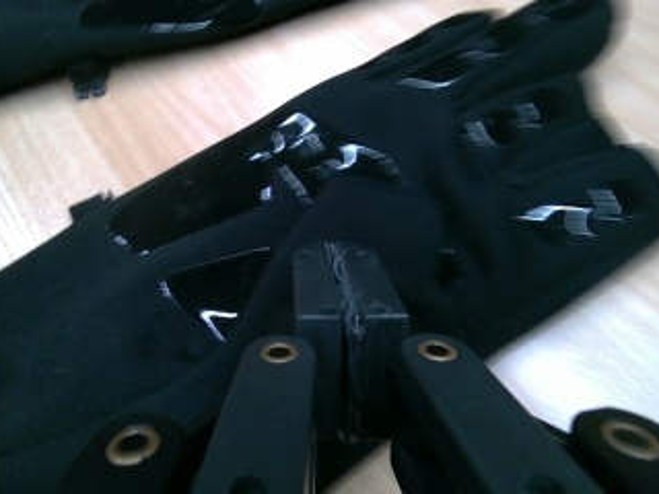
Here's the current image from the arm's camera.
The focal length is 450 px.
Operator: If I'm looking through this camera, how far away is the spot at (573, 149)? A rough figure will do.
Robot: 0.12 m, roughly.
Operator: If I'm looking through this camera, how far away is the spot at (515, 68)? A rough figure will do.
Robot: 0.12 m, roughly.
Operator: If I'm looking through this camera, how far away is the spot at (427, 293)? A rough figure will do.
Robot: 0.10 m, roughly.
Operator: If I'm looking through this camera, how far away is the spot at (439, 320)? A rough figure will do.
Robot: 0.10 m, roughly.
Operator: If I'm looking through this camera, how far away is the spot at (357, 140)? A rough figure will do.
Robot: 0.11 m, roughly.
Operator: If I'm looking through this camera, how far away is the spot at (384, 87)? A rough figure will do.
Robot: 0.12 m, roughly.
